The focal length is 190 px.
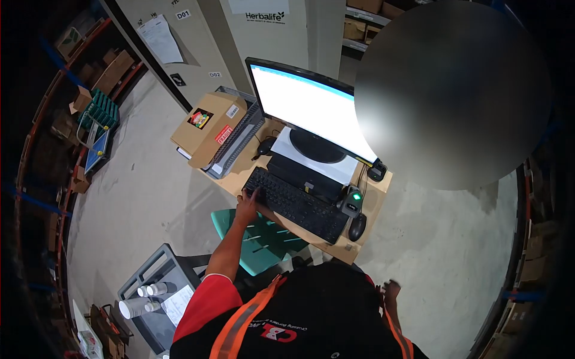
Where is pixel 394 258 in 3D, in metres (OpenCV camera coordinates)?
(0.924, 0.663, 1.237)

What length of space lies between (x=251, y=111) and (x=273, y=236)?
0.697m

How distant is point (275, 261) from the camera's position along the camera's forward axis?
77.7 cm

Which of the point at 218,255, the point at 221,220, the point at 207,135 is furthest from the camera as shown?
the point at 221,220

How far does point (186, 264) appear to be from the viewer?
0.745 m

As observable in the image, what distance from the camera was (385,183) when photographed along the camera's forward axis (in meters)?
0.726

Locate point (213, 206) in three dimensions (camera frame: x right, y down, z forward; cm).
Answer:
(-64.8, 24.8, 160.7)

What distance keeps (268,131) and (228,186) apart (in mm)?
322

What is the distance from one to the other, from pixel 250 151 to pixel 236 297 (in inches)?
24.99

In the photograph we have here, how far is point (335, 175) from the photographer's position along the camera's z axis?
26.24 inches

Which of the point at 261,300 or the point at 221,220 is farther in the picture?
the point at 221,220

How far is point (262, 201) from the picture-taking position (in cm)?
73.3

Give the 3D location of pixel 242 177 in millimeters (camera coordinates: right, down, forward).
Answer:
(-179, -7, 787)

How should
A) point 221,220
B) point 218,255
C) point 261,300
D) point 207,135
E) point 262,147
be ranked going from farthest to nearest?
point 262,147 → point 221,220 → point 207,135 → point 218,255 → point 261,300

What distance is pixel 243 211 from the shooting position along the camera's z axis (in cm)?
62.1

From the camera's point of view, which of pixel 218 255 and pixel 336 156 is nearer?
pixel 218 255

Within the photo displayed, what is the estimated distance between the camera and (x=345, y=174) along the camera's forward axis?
26.09 inches

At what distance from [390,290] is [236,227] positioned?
0.639 metres

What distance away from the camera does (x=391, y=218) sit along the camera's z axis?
4.329 feet

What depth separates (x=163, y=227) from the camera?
1505 mm

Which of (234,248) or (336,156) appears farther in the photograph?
(336,156)

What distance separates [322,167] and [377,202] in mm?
294

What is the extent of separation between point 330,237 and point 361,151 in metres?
0.339
